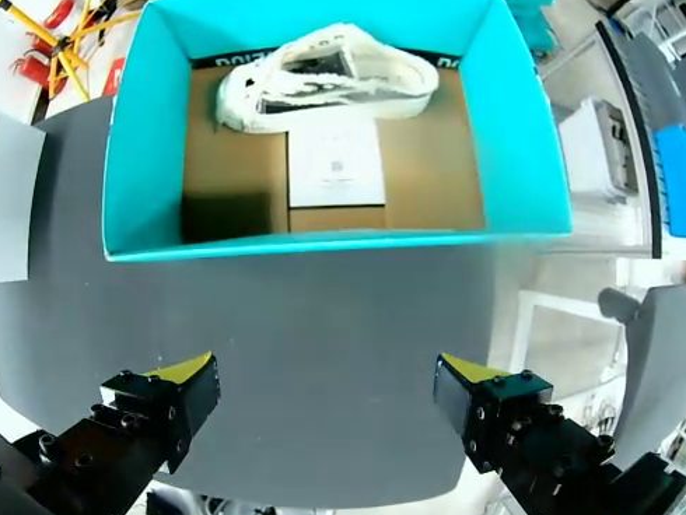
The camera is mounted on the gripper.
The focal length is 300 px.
In this picture, how far from the camera is pixel <196, 175> in centimeters?

33.4cm

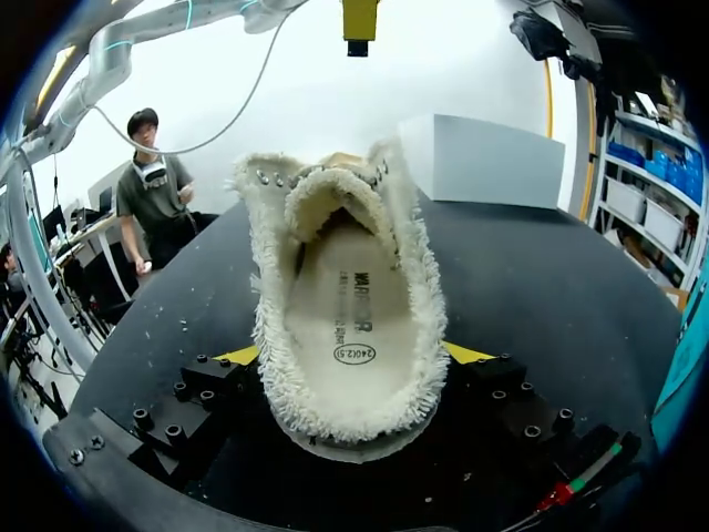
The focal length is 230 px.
In this picture, how far from the camera is pixel <455, 102> in centimeters?

119.3cm

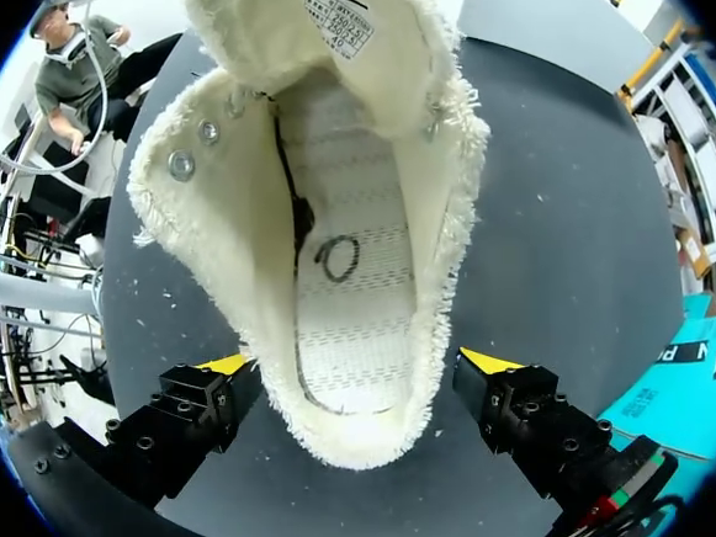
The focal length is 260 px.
In this picture, how far from the camera is pixel <445, 276> in centimeters?

7.0cm

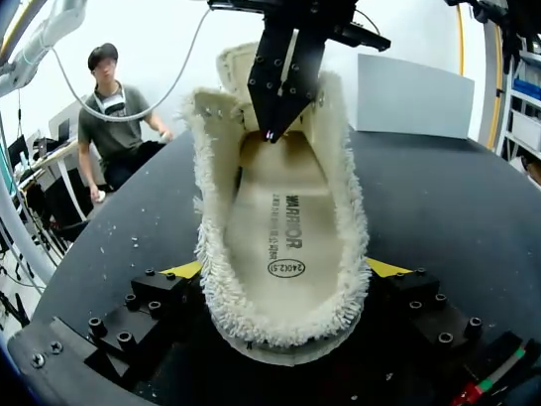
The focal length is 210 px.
In this picture, how far from the camera is pixel <166, 89> in centimeters?

126.8cm

